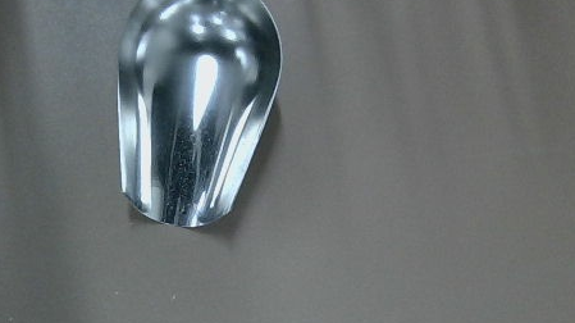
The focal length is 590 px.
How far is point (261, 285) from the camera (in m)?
0.38
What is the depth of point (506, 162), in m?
0.40
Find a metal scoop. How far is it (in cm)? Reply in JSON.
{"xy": [199, 60], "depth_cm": 35.9}
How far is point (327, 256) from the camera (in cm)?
38.6
